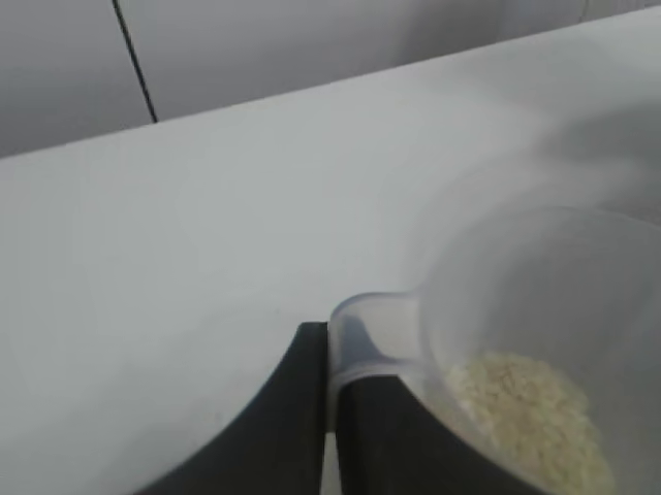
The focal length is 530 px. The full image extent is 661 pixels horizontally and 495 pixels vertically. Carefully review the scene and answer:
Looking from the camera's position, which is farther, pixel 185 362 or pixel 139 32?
pixel 139 32

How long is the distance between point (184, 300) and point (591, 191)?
0.686ft

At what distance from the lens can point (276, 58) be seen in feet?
1.362

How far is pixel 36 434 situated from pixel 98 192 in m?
0.151

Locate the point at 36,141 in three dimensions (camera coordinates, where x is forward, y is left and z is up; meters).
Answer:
(0.392, 0.219, 0.067)

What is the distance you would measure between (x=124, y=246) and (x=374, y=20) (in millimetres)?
269

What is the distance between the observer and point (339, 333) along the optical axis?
111 mm

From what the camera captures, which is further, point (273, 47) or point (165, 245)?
point (273, 47)

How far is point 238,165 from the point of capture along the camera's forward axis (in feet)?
1.052

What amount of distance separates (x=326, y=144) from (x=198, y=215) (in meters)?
0.091

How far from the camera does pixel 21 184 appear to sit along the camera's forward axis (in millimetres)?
323

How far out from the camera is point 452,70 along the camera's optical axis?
38.6 cm

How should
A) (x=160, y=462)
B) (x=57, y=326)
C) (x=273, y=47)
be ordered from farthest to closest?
1. (x=273, y=47)
2. (x=57, y=326)
3. (x=160, y=462)

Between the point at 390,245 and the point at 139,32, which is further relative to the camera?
the point at 139,32

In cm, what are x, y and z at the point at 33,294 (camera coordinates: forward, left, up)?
(25.6, 14.4, -2.9)

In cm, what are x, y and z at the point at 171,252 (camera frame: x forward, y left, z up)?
(27.0, 8.3, -0.9)

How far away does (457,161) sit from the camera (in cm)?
30.5

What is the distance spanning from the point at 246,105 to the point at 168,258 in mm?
148

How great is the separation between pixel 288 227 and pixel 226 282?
0.045 meters

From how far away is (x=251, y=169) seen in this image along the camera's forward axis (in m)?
0.316

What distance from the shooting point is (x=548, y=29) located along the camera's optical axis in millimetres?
484

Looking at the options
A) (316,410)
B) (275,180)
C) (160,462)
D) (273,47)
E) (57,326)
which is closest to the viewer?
(316,410)

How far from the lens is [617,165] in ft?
0.949
